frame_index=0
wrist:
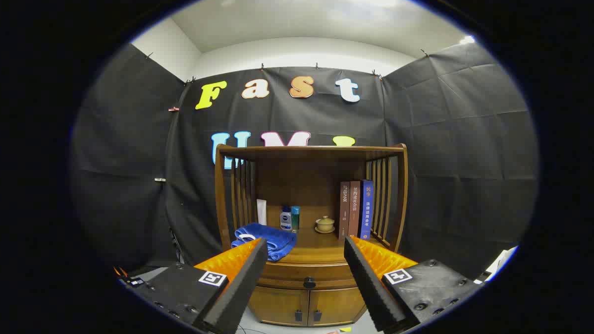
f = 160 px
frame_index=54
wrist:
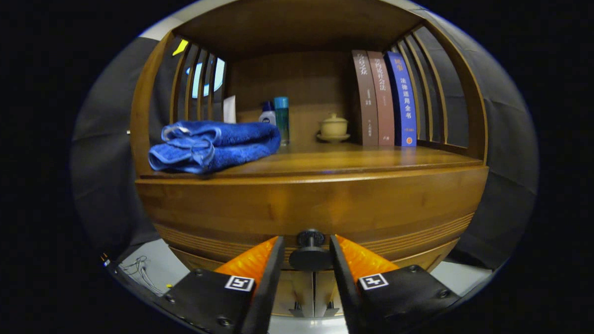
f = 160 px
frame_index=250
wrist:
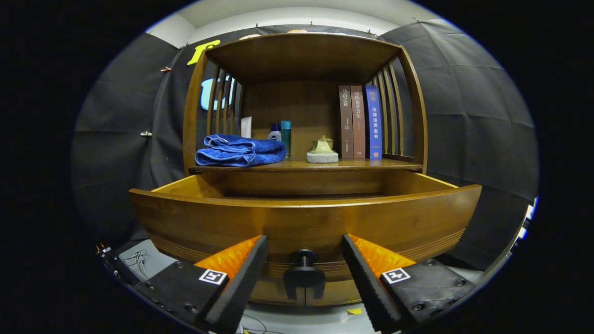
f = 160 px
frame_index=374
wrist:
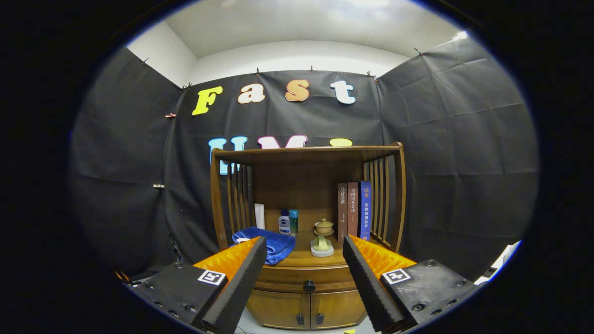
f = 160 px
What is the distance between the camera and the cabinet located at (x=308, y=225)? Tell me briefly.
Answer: The cabinet located at (x=308, y=225) sits about 0.728 meters away.
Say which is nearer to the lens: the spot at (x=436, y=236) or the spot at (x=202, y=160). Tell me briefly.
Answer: Going with the spot at (x=436, y=236).
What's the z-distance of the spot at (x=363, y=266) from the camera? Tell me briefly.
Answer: I'd estimate 0.079 meters.
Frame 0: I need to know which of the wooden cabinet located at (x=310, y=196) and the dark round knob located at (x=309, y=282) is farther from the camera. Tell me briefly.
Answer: The wooden cabinet is further away.
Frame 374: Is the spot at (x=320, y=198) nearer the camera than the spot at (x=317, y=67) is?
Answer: Yes.
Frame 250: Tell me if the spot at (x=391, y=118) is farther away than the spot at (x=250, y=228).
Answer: Yes.
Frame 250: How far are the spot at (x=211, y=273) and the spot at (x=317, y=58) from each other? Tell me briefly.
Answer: It comes to 0.587 meters.
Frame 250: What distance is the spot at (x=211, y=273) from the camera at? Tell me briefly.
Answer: I'd estimate 0.062 meters.
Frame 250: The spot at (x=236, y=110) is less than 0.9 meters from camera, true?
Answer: Yes.
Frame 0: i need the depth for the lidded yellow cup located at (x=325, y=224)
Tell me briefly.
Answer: Depth: 0.646 meters.
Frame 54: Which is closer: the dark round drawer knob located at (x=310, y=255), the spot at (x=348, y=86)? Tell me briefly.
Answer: Should be the dark round drawer knob located at (x=310, y=255).
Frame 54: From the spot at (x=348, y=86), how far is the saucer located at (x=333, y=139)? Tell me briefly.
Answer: My estimate is 0.220 meters.
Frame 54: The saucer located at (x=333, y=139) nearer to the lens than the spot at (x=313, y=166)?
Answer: No.
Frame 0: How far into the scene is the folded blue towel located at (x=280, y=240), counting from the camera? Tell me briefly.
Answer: 0.482 meters, roughly.
